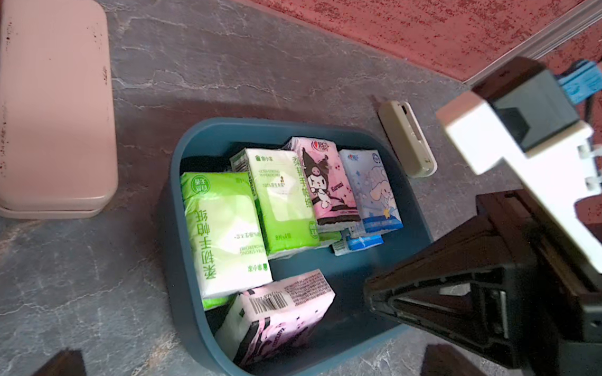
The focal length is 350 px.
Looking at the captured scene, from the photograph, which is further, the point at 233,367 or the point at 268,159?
the point at 268,159

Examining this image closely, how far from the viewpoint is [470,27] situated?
673mm

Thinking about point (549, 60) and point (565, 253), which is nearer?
point (565, 253)

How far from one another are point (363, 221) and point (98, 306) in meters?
0.21

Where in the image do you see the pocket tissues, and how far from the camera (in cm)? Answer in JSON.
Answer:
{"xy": [281, 200], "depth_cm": 25.9}

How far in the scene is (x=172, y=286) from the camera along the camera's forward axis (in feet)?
0.75

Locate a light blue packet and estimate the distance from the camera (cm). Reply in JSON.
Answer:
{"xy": [371, 188], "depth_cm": 33.4}

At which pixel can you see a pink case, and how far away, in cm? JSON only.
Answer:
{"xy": [50, 101], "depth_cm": 20.8}

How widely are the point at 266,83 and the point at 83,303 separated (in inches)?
10.78

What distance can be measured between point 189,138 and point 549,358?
0.21 meters

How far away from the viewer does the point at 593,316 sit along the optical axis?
0.532 feet

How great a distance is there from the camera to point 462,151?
6.81 inches

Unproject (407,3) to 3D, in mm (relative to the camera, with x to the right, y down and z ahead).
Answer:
(163, -274, 573)

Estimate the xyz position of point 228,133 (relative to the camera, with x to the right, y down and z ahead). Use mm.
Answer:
(-54, -38, 252)

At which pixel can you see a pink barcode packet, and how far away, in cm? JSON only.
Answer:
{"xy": [276, 312], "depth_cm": 22.6}

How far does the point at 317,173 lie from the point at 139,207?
14.1cm

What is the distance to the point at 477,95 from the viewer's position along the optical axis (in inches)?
6.89

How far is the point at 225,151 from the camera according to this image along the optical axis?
10.54 inches

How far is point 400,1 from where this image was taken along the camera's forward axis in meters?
0.57

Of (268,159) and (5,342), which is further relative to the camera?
(268,159)

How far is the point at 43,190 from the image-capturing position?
0.622ft

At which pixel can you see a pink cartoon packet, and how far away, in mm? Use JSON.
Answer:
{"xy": [322, 183], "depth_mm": 295}
